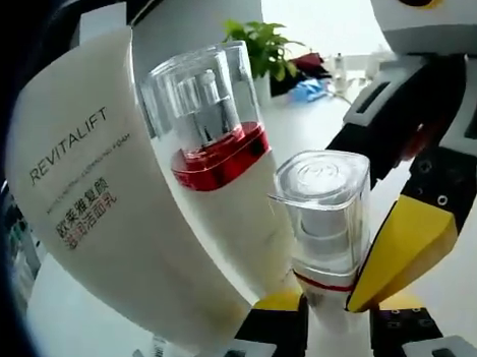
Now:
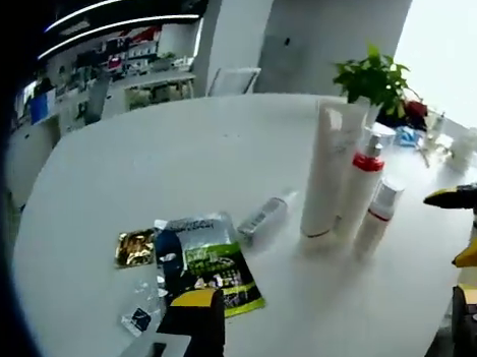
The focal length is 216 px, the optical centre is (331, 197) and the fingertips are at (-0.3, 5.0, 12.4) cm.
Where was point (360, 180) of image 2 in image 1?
[228, 208]
